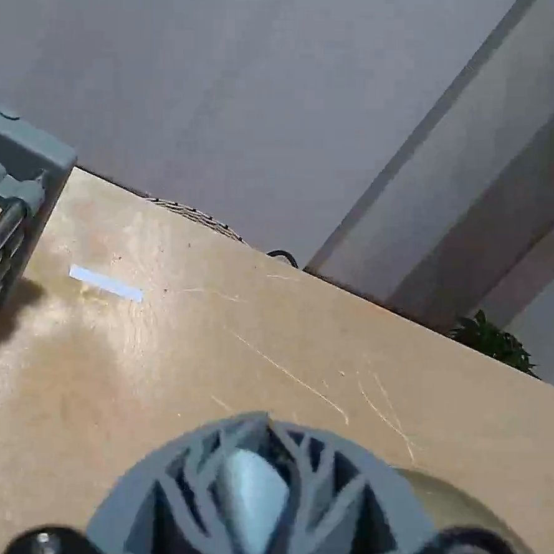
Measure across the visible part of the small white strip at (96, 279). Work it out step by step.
Real span ~ 4.4 cm
Edge pixels: (69, 269), (143, 297)
Span in the image = sqrt((143 - 69)**2 + (297 - 269)**2) = 79 px
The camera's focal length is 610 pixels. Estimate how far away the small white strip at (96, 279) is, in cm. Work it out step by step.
Depth = focal length * real span / span in the image = 610 * 4.4 / 79 = 34.0 cm
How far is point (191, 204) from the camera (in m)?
1.740
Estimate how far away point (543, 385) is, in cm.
57.8
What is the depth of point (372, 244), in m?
2.116
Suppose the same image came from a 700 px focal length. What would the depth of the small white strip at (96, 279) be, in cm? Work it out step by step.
Depth = focal length * real span / span in the image = 700 * 4.4 / 79 = 39.0 cm
